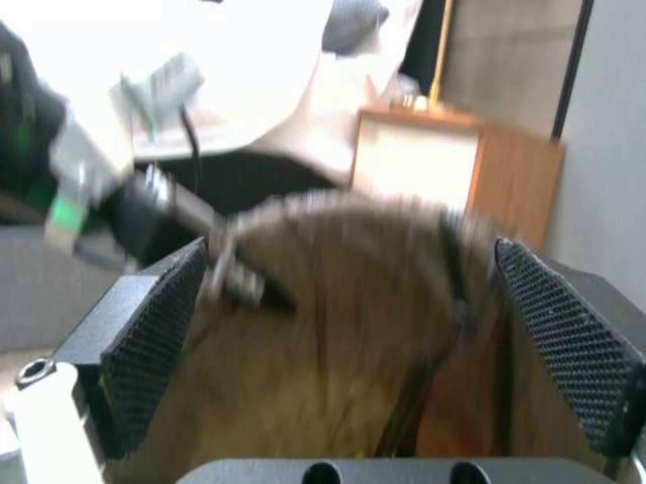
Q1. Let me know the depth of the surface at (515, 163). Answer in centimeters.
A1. Around 65 cm.

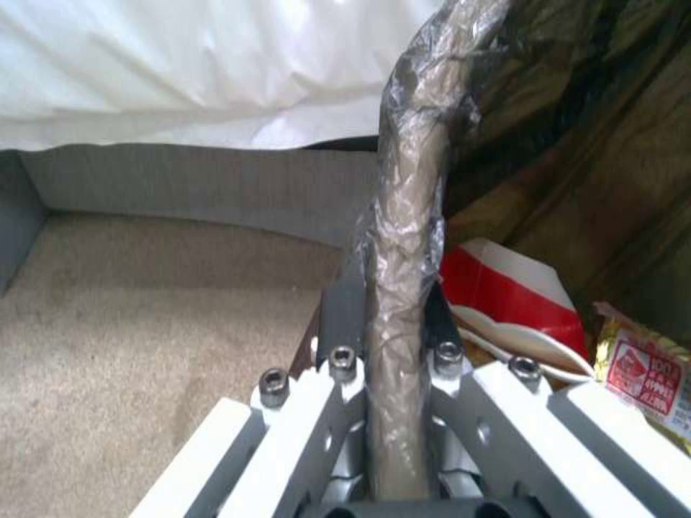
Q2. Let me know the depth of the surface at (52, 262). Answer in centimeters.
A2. Around 56 cm.

